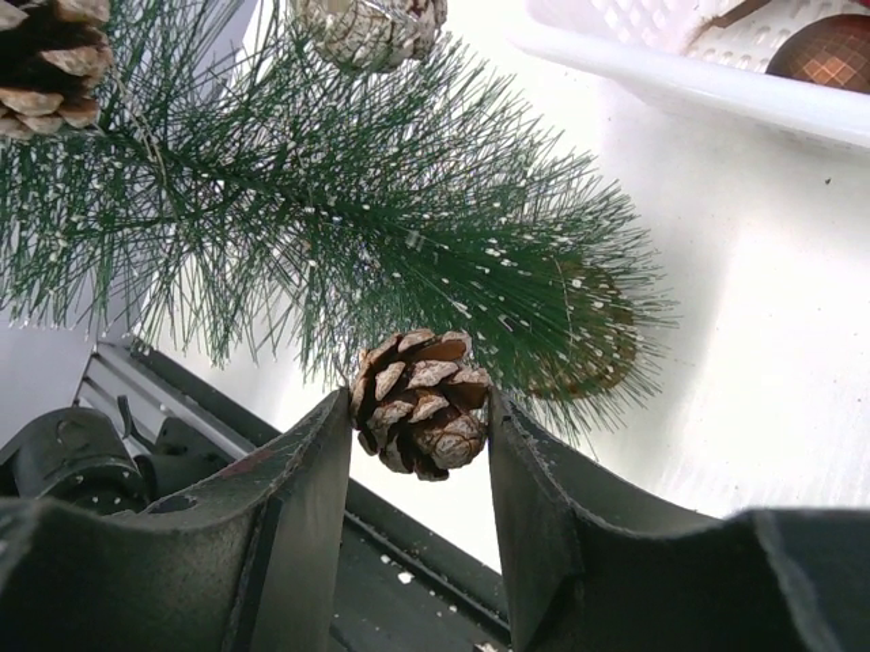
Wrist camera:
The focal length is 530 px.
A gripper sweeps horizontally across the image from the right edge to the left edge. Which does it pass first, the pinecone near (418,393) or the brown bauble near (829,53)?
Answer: The brown bauble.
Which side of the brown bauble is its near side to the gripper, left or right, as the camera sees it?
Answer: Left.
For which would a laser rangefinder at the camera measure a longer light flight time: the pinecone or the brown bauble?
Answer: The brown bauble.
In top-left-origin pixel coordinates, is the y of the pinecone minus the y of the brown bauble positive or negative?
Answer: Positive.
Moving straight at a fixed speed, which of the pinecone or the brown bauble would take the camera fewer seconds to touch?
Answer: The pinecone.
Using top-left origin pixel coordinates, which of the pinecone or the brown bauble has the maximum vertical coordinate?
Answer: The pinecone.
